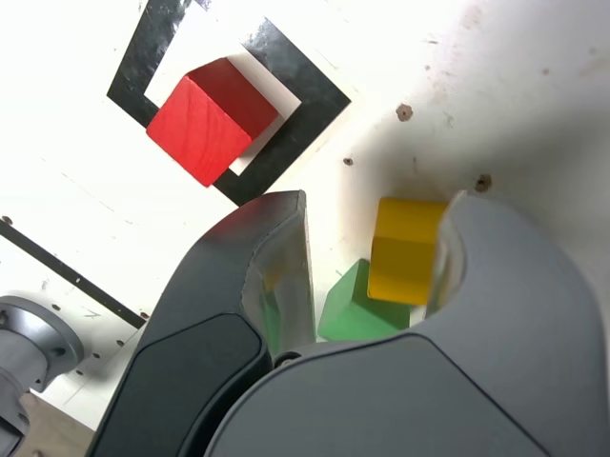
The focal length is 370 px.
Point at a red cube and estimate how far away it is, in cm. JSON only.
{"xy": [214, 113], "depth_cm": 16.3}
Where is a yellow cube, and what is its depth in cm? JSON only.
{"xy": [407, 223], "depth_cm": 18.8}
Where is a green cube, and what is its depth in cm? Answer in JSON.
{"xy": [353, 316], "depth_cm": 20.7}
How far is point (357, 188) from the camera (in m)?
0.211
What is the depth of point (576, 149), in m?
0.172
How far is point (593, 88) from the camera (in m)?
0.157
